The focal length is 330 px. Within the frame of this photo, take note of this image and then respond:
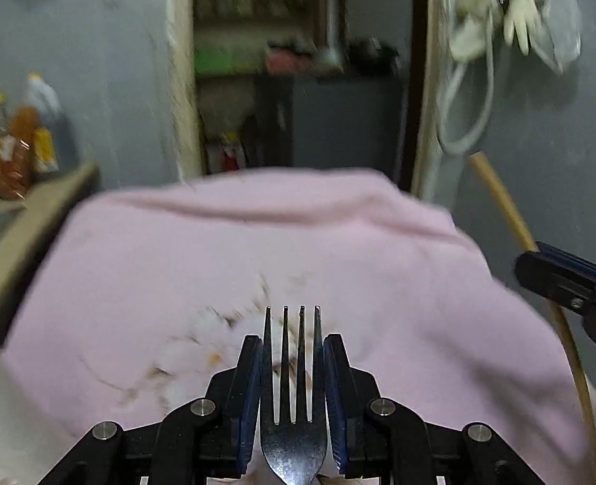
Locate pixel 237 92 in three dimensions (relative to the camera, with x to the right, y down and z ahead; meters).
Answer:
(-0.366, -0.936, 1.849)

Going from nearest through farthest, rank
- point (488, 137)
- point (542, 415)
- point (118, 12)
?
point (542, 415), point (118, 12), point (488, 137)

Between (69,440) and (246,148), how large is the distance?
1.756m

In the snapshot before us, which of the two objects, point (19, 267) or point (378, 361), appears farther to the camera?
point (19, 267)

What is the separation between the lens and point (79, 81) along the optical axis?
0.552 metres

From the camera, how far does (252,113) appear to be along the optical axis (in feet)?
5.204

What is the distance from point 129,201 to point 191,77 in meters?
0.450

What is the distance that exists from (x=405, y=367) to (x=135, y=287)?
0.780ft

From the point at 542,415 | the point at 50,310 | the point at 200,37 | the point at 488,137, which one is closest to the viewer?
the point at 542,415

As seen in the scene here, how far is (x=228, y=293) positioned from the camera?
0.270m

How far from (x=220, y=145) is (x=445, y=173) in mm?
1274

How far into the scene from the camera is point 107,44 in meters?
0.538

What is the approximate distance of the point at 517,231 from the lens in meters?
0.140

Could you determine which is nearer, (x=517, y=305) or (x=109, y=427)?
(x=109, y=427)

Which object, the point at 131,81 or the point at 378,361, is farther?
the point at 131,81

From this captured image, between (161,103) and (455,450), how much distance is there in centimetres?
78.8

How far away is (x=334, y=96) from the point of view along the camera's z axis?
3.692 ft

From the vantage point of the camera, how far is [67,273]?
282mm

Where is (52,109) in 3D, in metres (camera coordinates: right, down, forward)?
(-0.515, -0.293, 0.502)

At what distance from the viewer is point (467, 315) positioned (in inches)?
9.69

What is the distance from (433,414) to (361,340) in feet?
0.258

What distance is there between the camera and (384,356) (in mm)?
217

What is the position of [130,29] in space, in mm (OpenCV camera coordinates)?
(-366, -483, 540)
